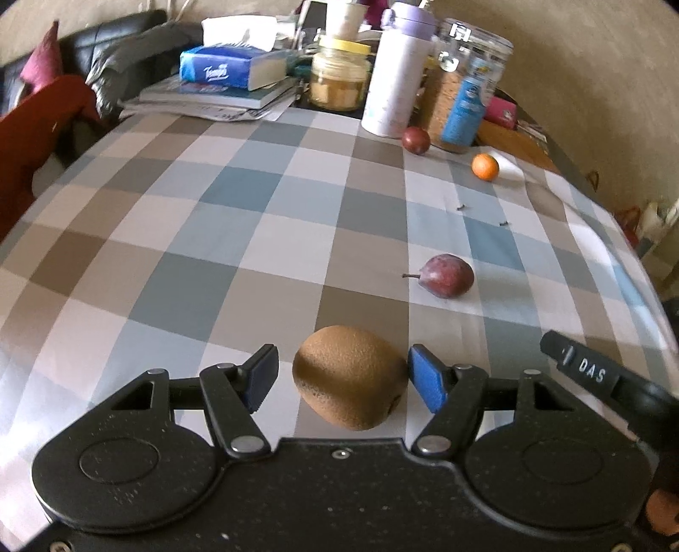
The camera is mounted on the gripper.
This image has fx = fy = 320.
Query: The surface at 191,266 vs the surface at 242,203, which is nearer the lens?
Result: The surface at 191,266
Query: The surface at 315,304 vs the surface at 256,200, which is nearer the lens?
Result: The surface at 315,304
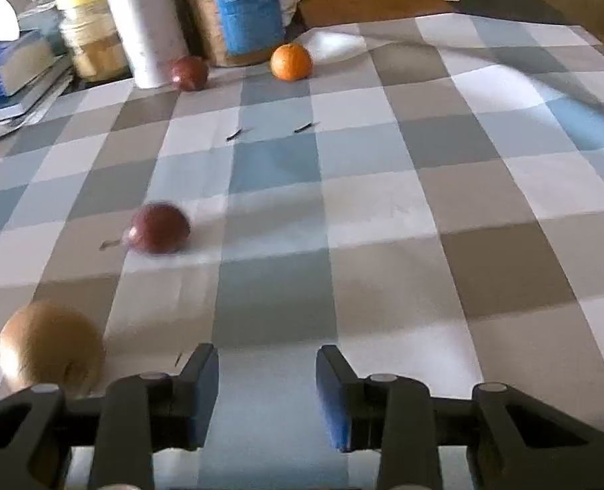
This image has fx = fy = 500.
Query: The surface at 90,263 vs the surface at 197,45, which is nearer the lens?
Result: The surface at 90,263
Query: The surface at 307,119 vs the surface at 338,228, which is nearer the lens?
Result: The surface at 338,228
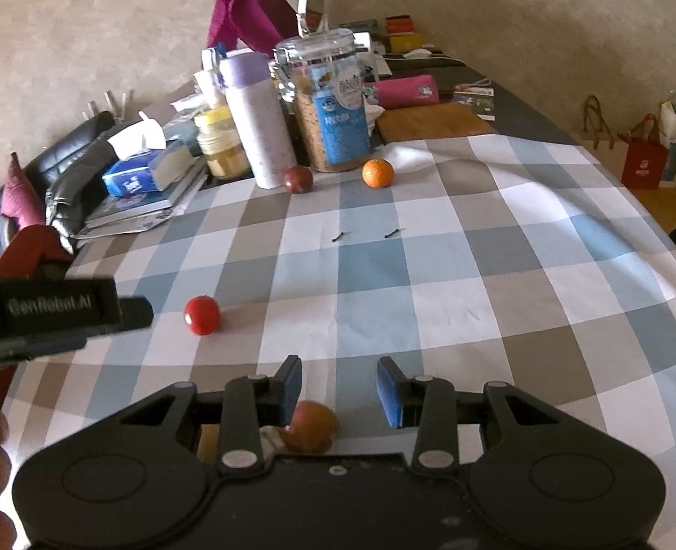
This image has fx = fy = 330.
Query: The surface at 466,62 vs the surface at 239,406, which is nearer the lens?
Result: The surface at 239,406
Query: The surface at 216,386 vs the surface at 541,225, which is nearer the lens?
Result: The surface at 216,386
